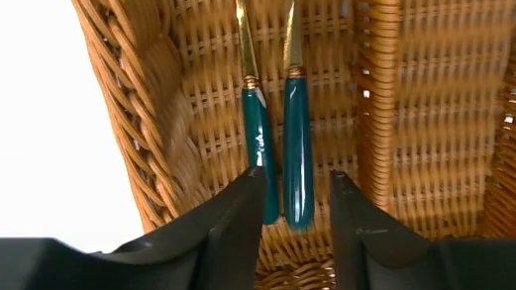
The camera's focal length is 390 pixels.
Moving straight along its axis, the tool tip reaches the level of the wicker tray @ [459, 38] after 0.082 metres.
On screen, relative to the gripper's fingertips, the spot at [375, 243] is lower.
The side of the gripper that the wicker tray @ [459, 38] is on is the right.
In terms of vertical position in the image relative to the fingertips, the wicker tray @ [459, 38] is further up.
